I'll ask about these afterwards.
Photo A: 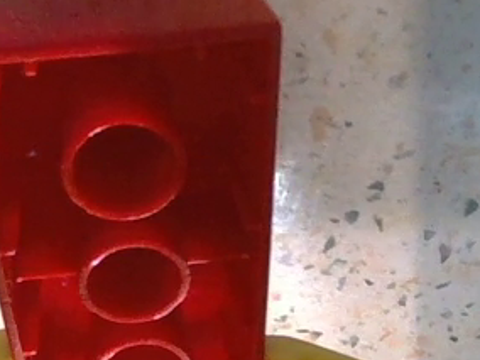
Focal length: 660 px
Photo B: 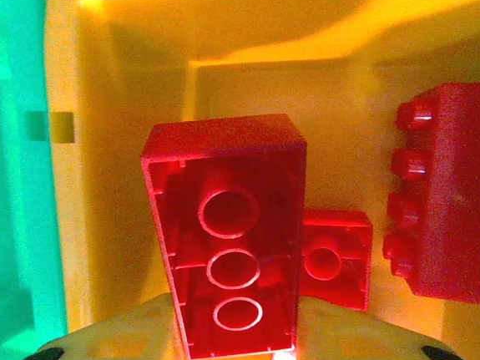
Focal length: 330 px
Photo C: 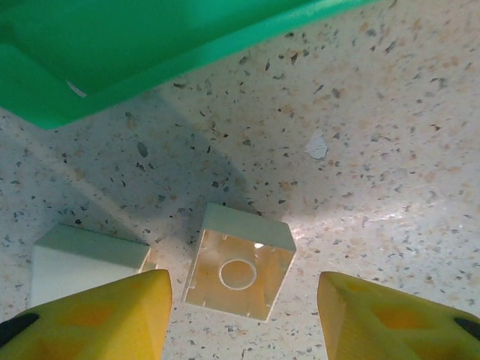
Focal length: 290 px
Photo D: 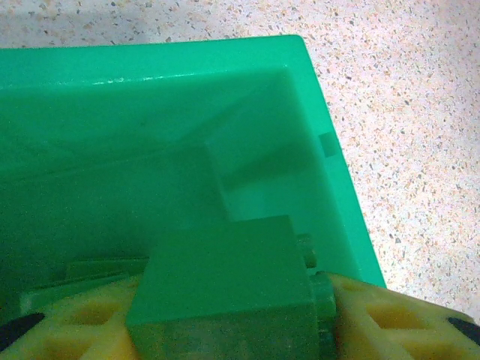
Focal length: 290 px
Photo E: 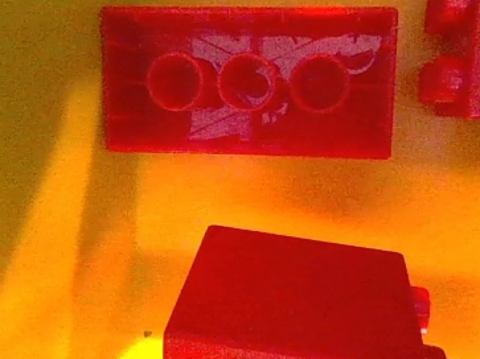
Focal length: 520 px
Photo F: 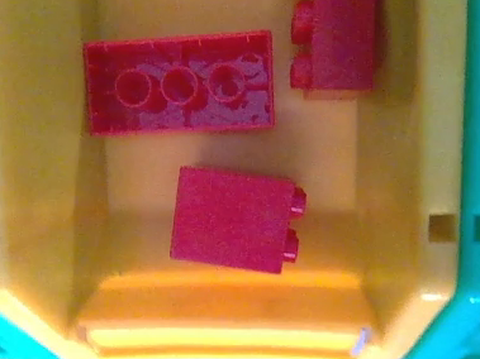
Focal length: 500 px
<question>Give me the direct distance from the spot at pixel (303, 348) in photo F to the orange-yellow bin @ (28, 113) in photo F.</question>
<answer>0.111 m</answer>
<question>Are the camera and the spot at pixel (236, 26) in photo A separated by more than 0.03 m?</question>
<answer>yes</answer>
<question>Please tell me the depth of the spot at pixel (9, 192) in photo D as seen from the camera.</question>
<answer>0.113 m</answer>
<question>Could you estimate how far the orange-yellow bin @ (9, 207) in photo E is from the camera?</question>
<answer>0.094 m</answer>
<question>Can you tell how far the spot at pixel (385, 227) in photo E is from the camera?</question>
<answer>0.133 m</answer>
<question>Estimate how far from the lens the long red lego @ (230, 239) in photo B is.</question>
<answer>0.074 m</answer>
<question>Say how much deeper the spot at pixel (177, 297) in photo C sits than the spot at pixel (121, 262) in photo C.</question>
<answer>0.022 m</answer>
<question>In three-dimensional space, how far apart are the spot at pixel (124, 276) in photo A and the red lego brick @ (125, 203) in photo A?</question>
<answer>0.013 m</answer>
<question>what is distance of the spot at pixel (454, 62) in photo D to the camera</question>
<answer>0.260 m</answer>
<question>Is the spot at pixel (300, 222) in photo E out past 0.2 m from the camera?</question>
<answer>no</answer>
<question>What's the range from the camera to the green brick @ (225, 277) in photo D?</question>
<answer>0.067 m</answer>
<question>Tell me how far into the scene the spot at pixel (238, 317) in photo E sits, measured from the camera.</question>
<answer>0.080 m</answer>
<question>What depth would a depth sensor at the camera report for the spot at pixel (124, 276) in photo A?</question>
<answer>0.078 m</answer>
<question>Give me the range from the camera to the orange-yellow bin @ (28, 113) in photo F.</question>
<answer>0.137 m</answer>
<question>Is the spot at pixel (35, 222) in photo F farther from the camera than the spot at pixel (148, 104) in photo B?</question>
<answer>yes</answer>
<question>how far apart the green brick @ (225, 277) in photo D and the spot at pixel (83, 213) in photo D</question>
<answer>0.086 m</answer>
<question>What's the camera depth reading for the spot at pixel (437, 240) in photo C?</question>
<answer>0.119 m</answer>
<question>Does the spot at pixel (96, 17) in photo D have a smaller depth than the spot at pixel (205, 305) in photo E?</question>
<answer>no</answer>
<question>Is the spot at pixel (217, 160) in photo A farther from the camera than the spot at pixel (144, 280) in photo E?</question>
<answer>no</answer>
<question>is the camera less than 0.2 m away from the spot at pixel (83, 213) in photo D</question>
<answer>yes</answer>
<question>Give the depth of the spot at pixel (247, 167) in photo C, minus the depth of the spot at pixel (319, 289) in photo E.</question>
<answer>0.021 m</answer>
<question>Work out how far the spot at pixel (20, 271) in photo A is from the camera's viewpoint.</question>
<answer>0.073 m</answer>
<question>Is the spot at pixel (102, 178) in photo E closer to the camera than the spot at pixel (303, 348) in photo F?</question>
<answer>yes</answer>
